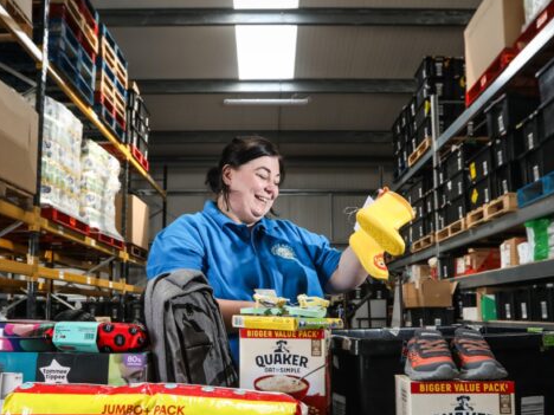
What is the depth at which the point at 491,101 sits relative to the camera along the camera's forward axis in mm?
6106

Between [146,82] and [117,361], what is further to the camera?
[146,82]

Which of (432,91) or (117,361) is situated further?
(432,91)

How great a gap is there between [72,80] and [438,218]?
484 centimetres

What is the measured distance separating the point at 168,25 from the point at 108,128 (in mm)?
2302

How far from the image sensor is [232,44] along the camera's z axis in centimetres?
954

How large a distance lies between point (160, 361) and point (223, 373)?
0.70 feet

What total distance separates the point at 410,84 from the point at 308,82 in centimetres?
176

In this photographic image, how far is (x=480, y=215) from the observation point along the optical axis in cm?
617

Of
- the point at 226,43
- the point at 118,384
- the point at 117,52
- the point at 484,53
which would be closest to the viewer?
the point at 118,384

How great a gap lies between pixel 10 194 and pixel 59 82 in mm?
1308

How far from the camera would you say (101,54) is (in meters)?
6.85

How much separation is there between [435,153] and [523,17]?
9.43 ft

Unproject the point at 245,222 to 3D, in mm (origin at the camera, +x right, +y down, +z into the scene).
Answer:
(-133, 67, 2557)

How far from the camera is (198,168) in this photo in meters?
14.7

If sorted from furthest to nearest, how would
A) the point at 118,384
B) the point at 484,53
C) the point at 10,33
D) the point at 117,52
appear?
the point at 117,52 > the point at 484,53 > the point at 10,33 > the point at 118,384

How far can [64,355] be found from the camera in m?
1.22

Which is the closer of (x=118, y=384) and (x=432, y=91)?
(x=118, y=384)

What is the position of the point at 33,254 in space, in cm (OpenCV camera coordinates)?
(-197, 39, 485)

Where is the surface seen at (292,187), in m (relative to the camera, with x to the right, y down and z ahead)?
(0.38, -0.47, 14.70)

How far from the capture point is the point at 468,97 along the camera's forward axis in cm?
651

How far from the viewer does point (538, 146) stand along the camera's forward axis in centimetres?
478

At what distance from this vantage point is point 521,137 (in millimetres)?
5311
